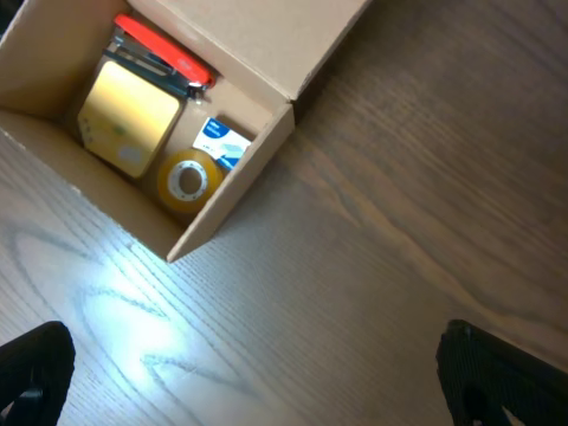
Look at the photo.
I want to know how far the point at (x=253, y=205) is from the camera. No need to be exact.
0.35 m

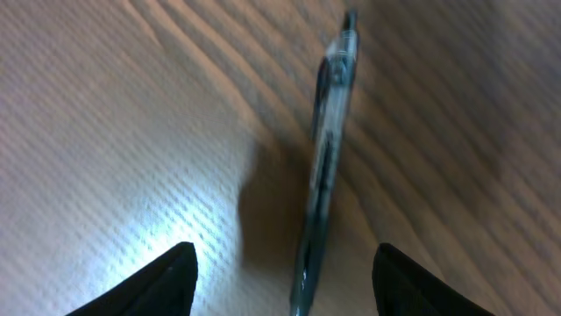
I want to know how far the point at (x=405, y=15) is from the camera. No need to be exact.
0.13 m

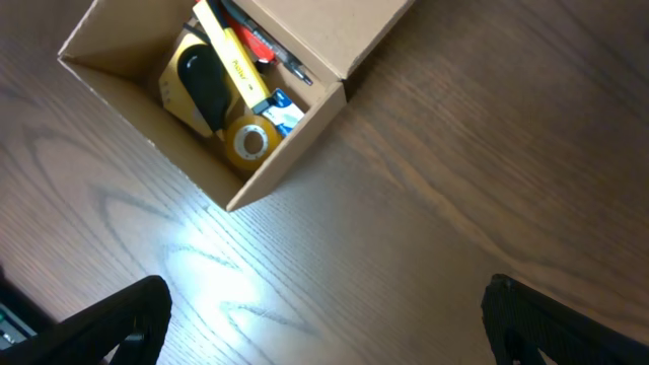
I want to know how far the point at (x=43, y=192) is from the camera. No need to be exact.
0.39 m

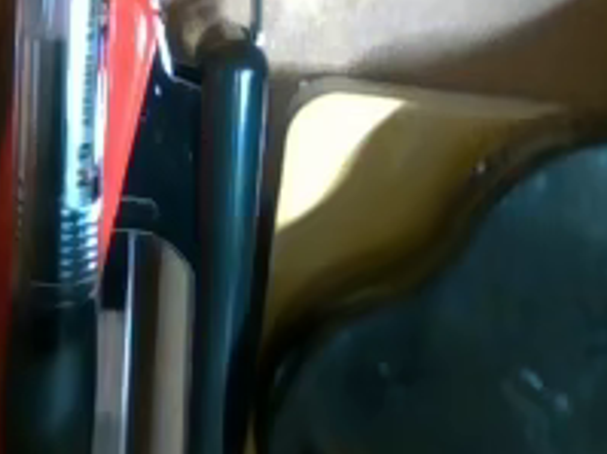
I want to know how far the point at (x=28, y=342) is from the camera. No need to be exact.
0.11 m

